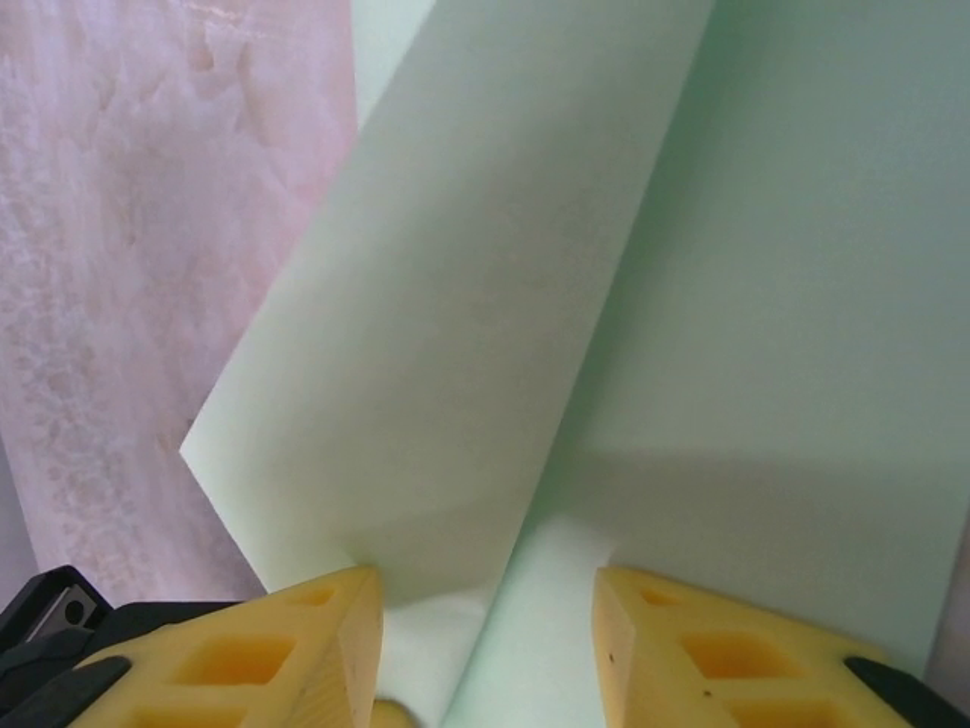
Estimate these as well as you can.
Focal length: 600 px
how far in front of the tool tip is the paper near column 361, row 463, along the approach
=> Still 1.9 cm.
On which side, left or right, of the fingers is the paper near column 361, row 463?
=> Left for the paper near column 361, row 463.
